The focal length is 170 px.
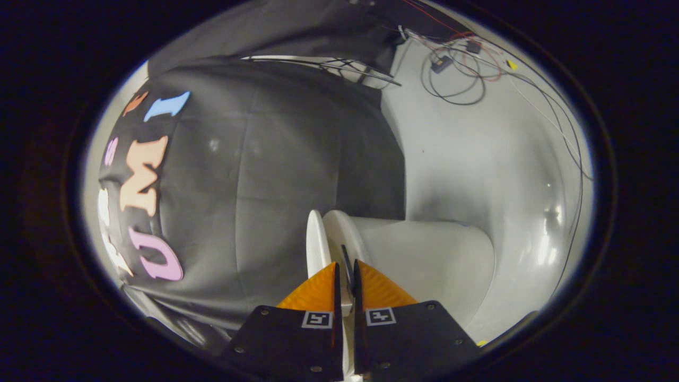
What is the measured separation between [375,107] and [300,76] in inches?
17.84

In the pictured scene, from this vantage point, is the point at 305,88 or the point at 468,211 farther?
the point at 305,88

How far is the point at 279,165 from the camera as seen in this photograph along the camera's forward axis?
1.970 feet

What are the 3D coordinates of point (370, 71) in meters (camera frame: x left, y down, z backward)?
(-0.175, -0.958, -0.841)

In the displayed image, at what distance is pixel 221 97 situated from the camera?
493mm

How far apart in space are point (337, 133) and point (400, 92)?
1.533 ft

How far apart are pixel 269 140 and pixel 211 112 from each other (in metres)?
0.347

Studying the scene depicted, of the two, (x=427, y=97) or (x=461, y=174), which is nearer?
(x=461, y=174)

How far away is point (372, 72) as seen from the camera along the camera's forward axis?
84.5cm

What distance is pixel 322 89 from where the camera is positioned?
2.196ft

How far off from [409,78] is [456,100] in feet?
1.216

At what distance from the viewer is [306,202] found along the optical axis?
63.3 centimetres

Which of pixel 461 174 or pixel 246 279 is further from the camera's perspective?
pixel 246 279

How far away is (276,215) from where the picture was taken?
59.9cm

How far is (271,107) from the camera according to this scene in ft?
1.881

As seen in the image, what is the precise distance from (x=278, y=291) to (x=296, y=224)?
345 millimetres

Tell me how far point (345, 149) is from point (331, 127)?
0.123 m

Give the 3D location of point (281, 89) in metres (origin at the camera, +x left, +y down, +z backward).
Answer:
(0.270, -0.547, -0.586)

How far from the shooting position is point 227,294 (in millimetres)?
508

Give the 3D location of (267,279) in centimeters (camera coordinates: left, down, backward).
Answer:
(30.3, 37.5, -57.6)

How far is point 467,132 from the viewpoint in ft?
1.335
